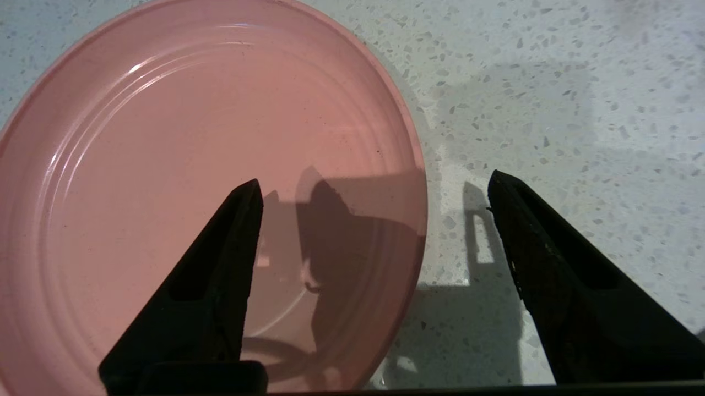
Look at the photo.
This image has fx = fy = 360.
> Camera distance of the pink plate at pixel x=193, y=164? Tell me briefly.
In camera coordinates, the pink plate at pixel x=193, y=164 has a depth of 17.2 cm.
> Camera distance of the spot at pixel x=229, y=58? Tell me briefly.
In camera coordinates, the spot at pixel x=229, y=58 has a depth of 17.7 cm.
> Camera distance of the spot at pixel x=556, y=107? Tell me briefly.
In camera coordinates, the spot at pixel x=556, y=107 has a depth of 15.2 cm.
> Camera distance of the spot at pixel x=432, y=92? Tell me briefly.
In camera coordinates, the spot at pixel x=432, y=92 has a depth of 16.3 cm.
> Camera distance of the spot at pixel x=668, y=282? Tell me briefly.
In camera coordinates, the spot at pixel x=668, y=282 has a depth of 13.1 cm.
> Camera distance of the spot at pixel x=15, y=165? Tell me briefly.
In camera coordinates, the spot at pixel x=15, y=165 has a depth of 16.8 cm.
